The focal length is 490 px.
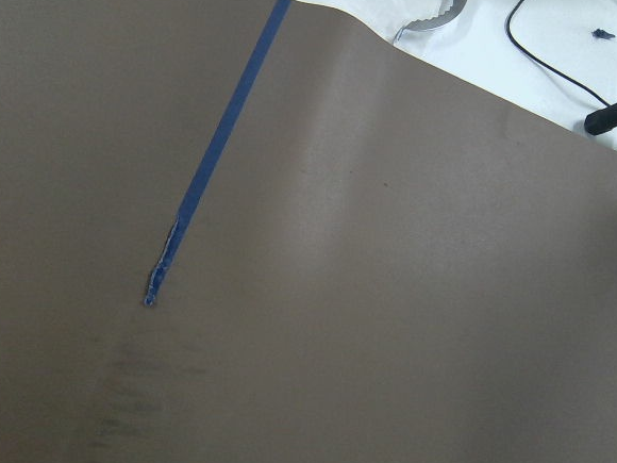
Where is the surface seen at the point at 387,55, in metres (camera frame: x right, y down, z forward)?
(0.063, -0.140, 0.395)

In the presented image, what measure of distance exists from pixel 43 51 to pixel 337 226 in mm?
231

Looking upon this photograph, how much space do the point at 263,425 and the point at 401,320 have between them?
113 mm

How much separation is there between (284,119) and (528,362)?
0.24 meters

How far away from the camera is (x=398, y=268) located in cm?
34.7

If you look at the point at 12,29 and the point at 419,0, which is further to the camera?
the point at 419,0

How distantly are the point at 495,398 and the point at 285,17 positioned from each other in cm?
31.8

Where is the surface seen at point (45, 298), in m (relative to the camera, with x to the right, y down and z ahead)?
(-0.155, 0.039, 0.290)

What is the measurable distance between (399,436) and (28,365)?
22.6cm

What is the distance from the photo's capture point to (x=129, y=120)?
332 millimetres

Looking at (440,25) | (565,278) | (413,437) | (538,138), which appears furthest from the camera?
(440,25)

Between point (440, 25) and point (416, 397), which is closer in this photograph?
point (416, 397)

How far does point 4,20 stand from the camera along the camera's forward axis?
0.33 meters

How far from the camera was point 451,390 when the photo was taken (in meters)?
0.33

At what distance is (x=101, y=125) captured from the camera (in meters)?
0.33

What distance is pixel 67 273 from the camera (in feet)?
0.97

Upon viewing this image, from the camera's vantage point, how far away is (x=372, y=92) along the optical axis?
383 millimetres

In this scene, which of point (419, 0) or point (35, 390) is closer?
point (35, 390)

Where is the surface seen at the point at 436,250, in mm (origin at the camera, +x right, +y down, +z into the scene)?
(92, 14, 357)

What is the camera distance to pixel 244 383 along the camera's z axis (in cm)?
30.2

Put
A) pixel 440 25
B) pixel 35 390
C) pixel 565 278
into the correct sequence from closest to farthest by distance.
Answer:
pixel 35 390, pixel 565 278, pixel 440 25

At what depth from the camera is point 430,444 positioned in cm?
31.8

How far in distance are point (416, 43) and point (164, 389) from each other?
0.44 m
